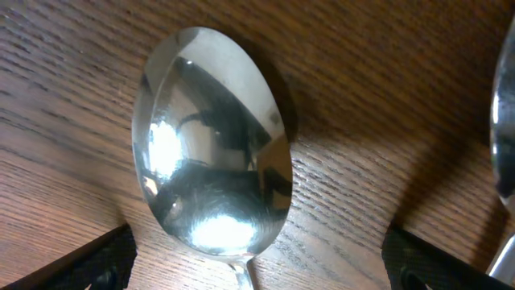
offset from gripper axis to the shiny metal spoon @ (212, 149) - 1 cm left, 4 cm up.
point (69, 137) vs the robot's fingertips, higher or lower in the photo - Higher.
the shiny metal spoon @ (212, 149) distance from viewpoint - 7 cm.
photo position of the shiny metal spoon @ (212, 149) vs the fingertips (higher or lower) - Higher.
